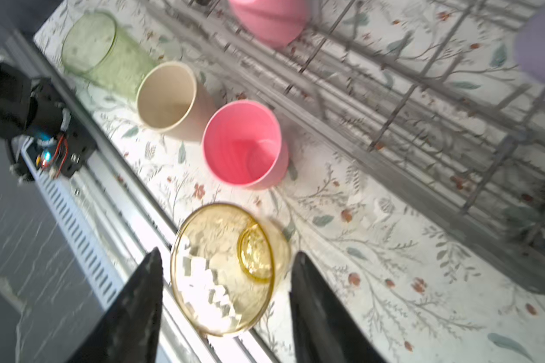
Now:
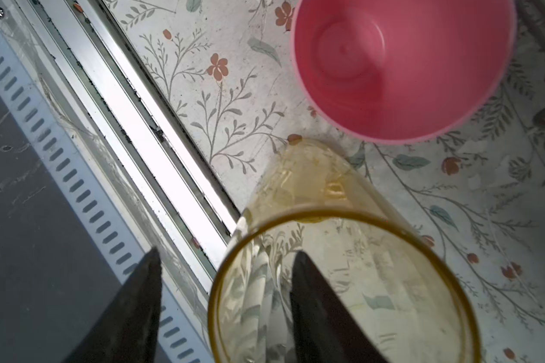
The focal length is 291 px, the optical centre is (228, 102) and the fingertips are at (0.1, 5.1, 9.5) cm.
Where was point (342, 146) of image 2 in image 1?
[279, 221]
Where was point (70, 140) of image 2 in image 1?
[113, 267]
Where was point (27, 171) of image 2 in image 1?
[83, 301]
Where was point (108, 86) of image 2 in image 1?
[137, 222]
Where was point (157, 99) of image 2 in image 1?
[167, 222]
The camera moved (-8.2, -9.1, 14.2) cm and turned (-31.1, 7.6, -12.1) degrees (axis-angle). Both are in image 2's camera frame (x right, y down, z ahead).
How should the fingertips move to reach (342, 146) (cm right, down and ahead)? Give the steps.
Match in image 1: (279, 221)
Lens distortion: small
With the camera's turn undone = (279, 221) rotated by (31.1, -7.6, 12.1) degrees = (229, 61)
Disparity in x = 229 - 342 = -113 px
Pixels from centre = 229 - 228 = 1 px
Depth = (focal length * move right - pixels from centre * move ahead) / disparity = (291 * (-8.2) - 1 * 14.2) / (-113) = (-2386.2 - 14.2) / (-113) = -2400.4 / (-113) = 21.2 cm
Right of the camera: about 8.3 cm
Down from the camera: about 3.0 cm
From the fingertips = (right, down, depth) - fingertips = (8.3, 3.0, 21.2) - (0.1, 5.1, 9.5) = (8.2, -2.1, 11.7) cm
Between the fingers? no
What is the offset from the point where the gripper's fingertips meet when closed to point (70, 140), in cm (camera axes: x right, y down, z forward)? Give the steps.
Match in image 1: (113, 267)
Lens distortion: small, but non-square pixels can throw off triangulation
Depth: about 26.7 cm
Right of the camera: about -14.5 cm
Down from the camera: about 3.2 cm
From the fingertips = (right, down, depth) - fingertips = (-14.5, 3.2, 26.7) - (0.1, 5.1, 9.5) = (-14.6, -1.9, 17.2) cm
Between the fingers? no
